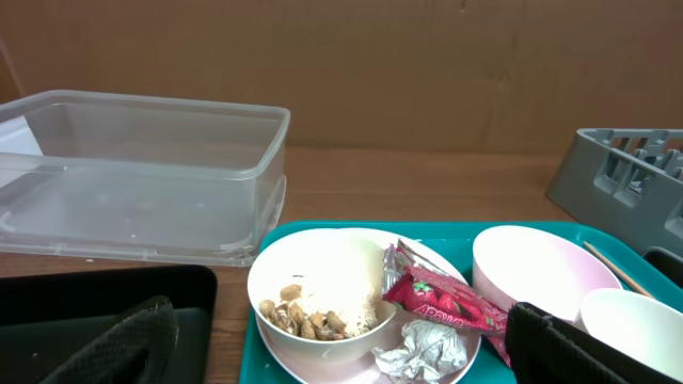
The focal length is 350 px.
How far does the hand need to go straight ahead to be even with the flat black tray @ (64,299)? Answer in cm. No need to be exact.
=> Approx. 13 centimetres.
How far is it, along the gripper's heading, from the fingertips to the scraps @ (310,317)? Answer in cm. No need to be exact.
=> Approx. 12 centimetres.
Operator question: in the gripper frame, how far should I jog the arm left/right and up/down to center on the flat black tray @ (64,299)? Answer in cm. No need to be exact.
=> Left 21 centimetres, down 12 centimetres.
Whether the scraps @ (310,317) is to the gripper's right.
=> No.
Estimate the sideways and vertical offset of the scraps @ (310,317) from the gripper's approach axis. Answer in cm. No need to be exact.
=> Left 2 centimetres, down 12 centimetres.
